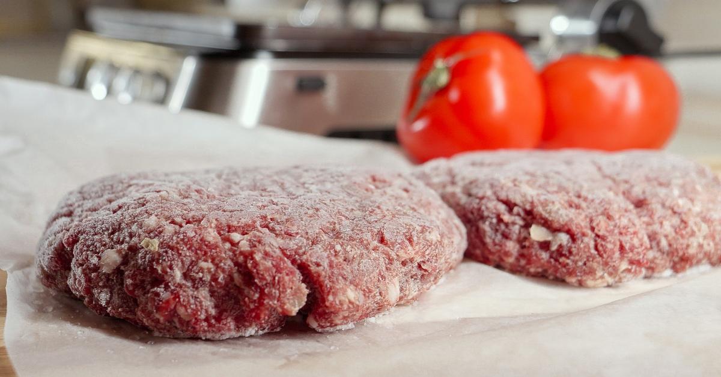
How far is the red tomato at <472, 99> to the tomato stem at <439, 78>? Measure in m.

roughly 0.018 m

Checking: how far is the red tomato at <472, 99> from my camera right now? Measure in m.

roughly 0.433 m

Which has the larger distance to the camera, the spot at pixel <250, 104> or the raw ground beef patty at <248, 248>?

the spot at pixel <250, 104>

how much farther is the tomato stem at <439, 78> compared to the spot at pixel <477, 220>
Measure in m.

roughly 0.110 m

